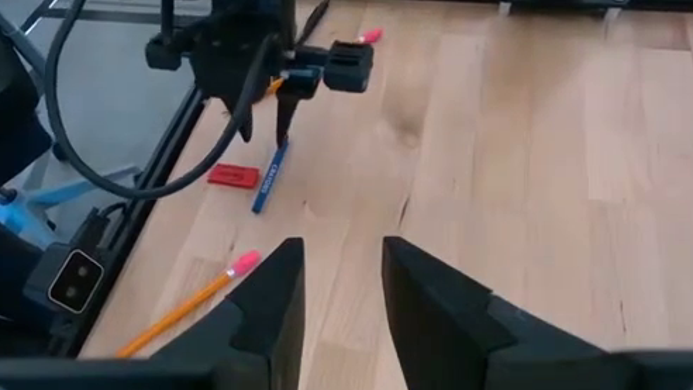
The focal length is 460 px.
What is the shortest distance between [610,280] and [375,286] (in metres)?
0.174

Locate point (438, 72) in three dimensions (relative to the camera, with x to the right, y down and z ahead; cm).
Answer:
(9.6, -12.9, 48.9)

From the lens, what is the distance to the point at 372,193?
1.365 ft

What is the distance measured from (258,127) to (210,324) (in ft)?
1.381

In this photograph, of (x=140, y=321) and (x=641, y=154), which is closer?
(x=140, y=321)

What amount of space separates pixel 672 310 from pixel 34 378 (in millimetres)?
406

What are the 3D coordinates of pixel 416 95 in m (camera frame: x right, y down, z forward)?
(0.070, -0.103, 0.474)

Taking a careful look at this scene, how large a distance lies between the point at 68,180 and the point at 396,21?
1.409 m

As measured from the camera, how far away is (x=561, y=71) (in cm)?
47.5

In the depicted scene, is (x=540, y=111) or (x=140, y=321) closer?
(x=140, y=321)

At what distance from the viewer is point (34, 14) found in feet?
6.702

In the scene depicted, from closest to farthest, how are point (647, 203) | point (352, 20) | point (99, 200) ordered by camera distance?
point (647, 203) < point (352, 20) < point (99, 200)

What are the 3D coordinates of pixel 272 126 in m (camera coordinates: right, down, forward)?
(-0.077, -0.072, 0.469)

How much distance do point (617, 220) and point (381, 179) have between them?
192mm

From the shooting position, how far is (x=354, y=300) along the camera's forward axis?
1.196ft

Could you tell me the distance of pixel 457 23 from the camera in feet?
1.733

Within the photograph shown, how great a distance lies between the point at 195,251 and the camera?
1.309 ft

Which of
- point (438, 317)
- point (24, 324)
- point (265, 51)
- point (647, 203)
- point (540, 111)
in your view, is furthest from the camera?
point (24, 324)

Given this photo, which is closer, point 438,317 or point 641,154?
point 438,317

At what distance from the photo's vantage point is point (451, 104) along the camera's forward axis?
0.463 metres

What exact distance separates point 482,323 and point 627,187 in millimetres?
392

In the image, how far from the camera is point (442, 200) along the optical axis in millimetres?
407

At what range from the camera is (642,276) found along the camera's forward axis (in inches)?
14.10
